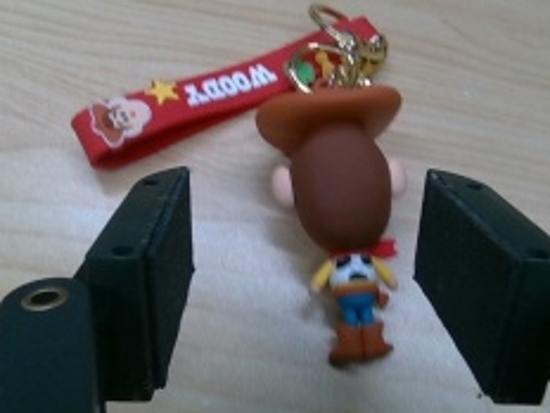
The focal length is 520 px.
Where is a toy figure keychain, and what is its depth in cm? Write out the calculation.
Location: (323, 122)
Endpoints: (273, 188), (403, 180)
Span in pixels = √((403 - 273)² + (188 - 180)²) = 130 px
True span ≈ 3.6 cm
Depth = focal length × true span / span in pixels = 520 × 3.6 / 130 = 14.4 cm
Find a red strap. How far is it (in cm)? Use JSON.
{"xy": [131, 124], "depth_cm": 15.2}
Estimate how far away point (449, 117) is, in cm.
17.4
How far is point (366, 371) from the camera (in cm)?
13.0
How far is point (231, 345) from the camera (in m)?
0.13
